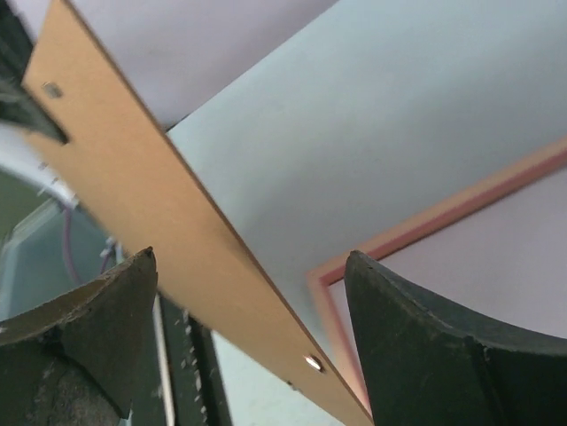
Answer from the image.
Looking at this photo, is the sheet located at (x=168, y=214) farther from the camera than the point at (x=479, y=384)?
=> Yep.
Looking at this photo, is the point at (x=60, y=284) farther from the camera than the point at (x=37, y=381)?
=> Yep.
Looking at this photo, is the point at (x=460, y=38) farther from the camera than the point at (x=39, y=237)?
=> Nope.
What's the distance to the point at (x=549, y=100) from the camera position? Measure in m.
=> 0.456 metres.
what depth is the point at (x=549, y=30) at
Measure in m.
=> 0.501 metres.
